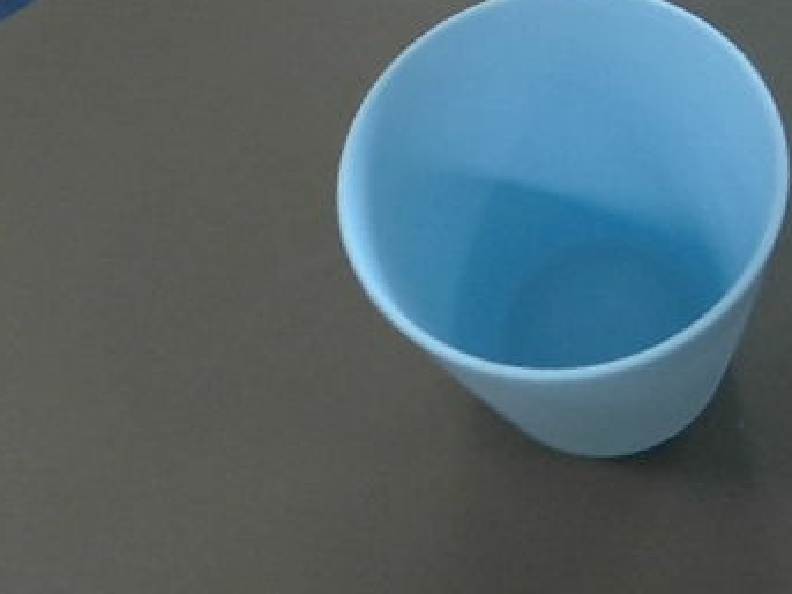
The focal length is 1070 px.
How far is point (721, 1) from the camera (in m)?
0.30
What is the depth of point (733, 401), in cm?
23.9
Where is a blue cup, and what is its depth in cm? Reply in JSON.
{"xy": [564, 179], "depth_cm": 24.2}
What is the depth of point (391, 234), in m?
0.20
